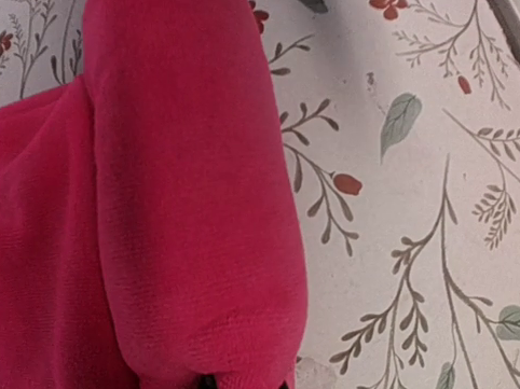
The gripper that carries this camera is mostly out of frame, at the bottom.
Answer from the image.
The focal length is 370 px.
1. Could you tell me the side and height adjustment to line the gripper up with the bright pink cloth towel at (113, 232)?
left: 2.8 cm / up: 4.8 cm
2. Report the depth value at the bright pink cloth towel.
7.6 cm
